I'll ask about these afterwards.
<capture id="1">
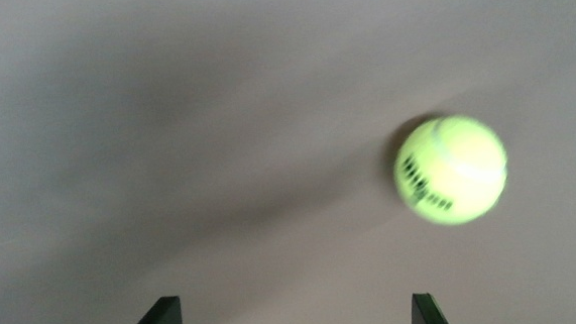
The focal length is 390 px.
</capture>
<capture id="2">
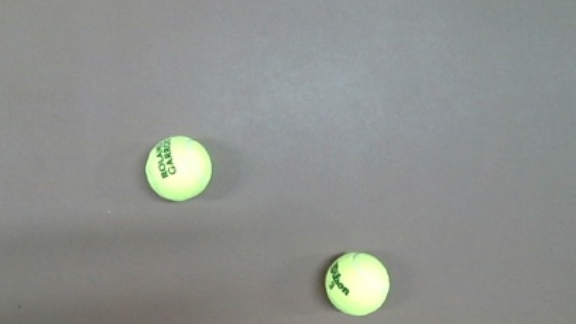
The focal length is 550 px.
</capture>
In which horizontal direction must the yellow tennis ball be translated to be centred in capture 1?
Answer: left
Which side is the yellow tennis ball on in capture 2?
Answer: left
